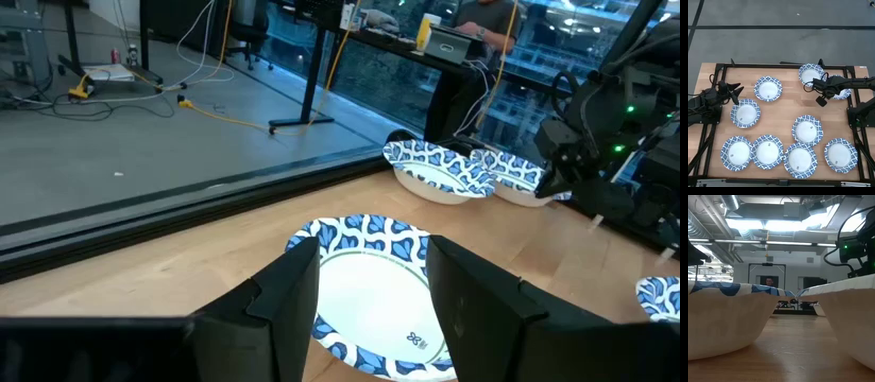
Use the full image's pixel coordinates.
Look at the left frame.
Question: Work out which of pixel (78, 100) and the bowl at (518, 177) is closer to the camera.
Answer: Of pixel (78, 100) and the bowl at (518, 177), the lower depth value goes to the bowl at (518, 177).

Question: Depth reading at pixel (176, 21)?
Answer: In camera coordinates, pixel (176, 21) has a depth of 11.0 feet.

Question: Check whether pixel (627, 266) lies at a greater depth than pixel (258, 164).
Answer: no

Question: the depth at pixel (410, 108)?
Answer: Seen from the camera, pixel (410, 108) lies at a depth of 11.0 feet.

Question: please estimate depth for pixel (606, 241)
Answer: Looking through the camera, pixel (606, 241) is about 1.9 feet away.

Question: Pixel (299, 146) from the bowl at (518, 177), distance?
Answer: The actual distance between pixel (299, 146) and the bowl at (518, 177) is close to 6.6 feet.

